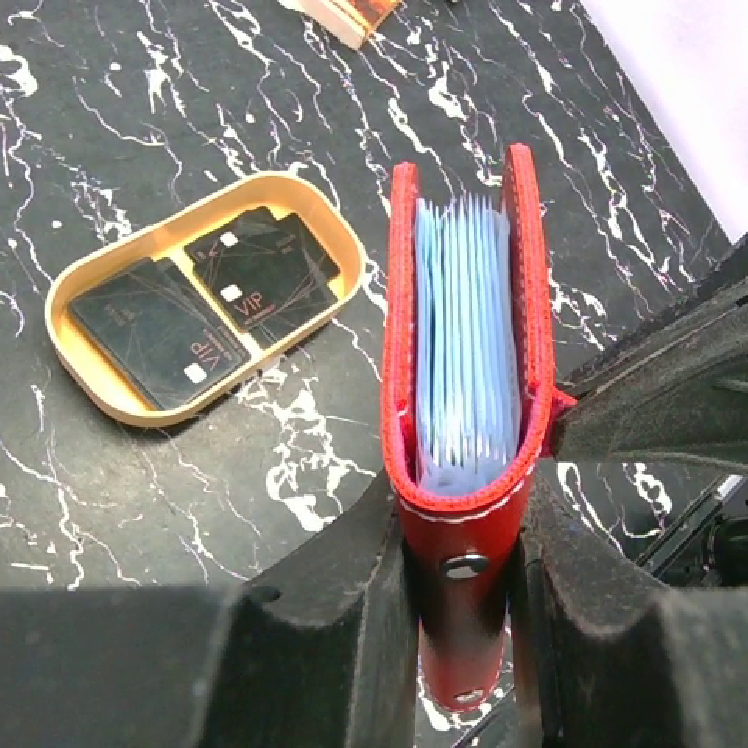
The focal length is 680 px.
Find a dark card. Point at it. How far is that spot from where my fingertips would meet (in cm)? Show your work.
Where the fingertips would meet: at (466, 460), depth ≈ 14.9 cm
Dark card: at (142, 312), depth ≈ 40.0 cm
Forward = object depth - fingertip depth = 40.0 - 14.9 = 25.1 cm
Right of the fingertips ≈ -19.7 cm
Down from the fingertips ≈ -5.8 cm
Straight-line distance = √(forward² + right² + down²) = √(25.1² + (-19.7)² + (-5.8)²) = 32.4 cm
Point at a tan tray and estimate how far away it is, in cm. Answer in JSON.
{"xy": [271, 190], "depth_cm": 45.9}
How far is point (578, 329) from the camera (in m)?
0.582
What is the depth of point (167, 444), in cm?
40.5
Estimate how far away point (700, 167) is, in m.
0.719
